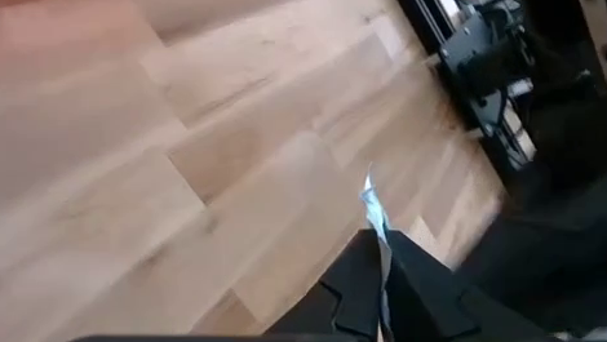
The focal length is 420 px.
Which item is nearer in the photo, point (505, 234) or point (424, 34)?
point (505, 234)

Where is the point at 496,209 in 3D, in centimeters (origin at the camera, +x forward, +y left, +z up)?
(51.3, -24.7, -4.9)

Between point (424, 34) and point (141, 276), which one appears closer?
point (141, 276)

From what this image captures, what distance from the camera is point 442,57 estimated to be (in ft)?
1.62

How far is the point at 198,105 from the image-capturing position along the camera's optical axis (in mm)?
268

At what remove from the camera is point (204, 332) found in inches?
8.84

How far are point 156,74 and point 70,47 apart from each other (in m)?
0.04

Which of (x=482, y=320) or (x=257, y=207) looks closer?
(x=482, y=320)

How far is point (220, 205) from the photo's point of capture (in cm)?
25.5

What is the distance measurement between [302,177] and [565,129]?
19.3cm

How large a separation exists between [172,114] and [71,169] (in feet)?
0.21

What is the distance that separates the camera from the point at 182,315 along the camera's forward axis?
220 mm

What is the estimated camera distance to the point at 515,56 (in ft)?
1.56

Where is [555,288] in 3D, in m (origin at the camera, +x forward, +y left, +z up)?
(0.119, -0.076, -0.035)

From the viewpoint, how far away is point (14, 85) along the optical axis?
0.673 feet

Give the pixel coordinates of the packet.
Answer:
(370, 198)

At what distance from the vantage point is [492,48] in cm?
49.8

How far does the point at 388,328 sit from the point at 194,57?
235 millimetres
